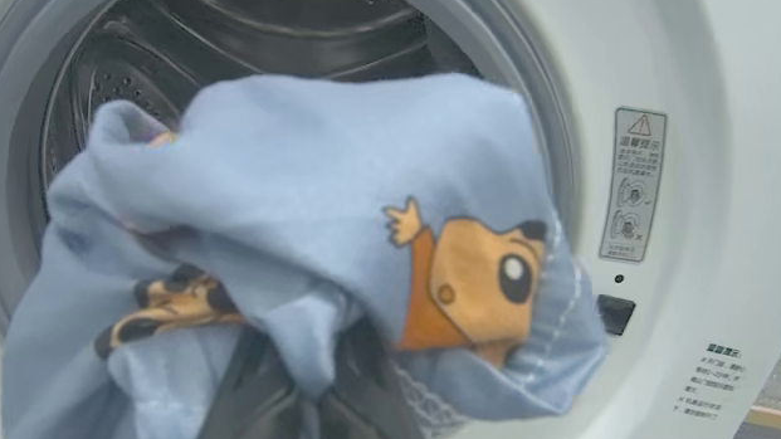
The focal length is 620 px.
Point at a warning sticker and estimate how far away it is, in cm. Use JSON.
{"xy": [640, 126], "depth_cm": 31.4}
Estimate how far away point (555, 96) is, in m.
0.307
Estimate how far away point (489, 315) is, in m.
0.103
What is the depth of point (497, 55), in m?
0.299
